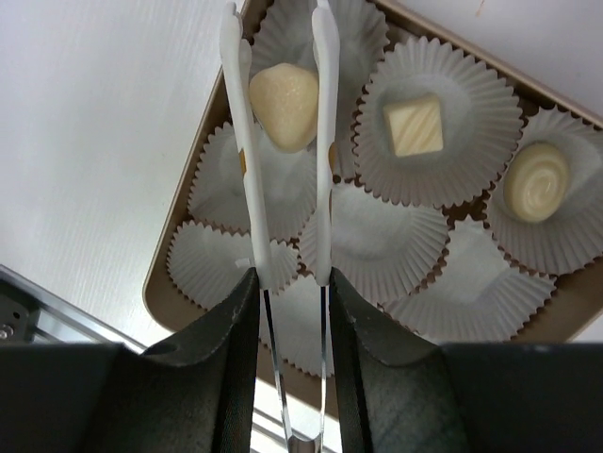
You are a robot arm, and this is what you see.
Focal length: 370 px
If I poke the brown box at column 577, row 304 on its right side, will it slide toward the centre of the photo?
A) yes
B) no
A
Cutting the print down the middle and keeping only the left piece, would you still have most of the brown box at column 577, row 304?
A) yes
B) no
B
